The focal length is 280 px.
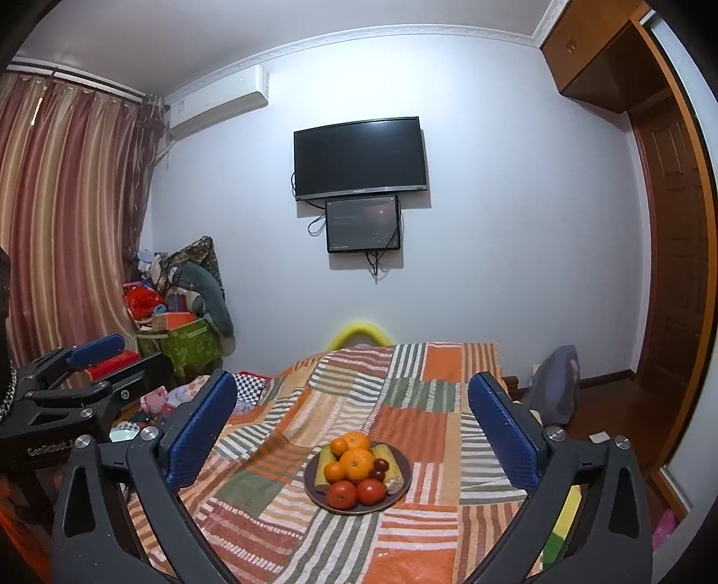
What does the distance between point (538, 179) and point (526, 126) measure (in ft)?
1.142

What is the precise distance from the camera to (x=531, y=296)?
1375 millimetres

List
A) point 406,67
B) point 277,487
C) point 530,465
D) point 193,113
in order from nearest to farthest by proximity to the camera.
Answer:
1. point 530,465
2. point 277,487
3. point 406,67
4. point 193,113

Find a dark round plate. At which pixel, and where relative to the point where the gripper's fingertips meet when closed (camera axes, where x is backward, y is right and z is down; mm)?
(311, 488), offset (-269, -71, 292)

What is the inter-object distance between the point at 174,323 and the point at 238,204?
2.783 ft

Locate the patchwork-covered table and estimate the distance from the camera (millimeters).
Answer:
(418,530), 290 millimeters

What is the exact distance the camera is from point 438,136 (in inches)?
52.25

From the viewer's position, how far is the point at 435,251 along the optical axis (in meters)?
1.451

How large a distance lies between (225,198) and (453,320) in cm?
162.5

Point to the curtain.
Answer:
(67, 216)

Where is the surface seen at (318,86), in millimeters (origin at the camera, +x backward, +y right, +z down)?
(-1391, -207, -1353)

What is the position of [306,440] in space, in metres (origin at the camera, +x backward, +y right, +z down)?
(-0.561, -0.101, 0.320)

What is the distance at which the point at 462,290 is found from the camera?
145.5 centimetres

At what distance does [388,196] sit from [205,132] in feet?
4.828

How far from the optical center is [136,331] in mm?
1395

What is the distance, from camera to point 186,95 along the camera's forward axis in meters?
1.457

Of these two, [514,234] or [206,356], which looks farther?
[206,356]

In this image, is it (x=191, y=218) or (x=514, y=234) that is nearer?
(x=514, y=234)

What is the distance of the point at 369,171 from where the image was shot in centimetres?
137.4

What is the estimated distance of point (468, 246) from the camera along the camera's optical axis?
140.8cm
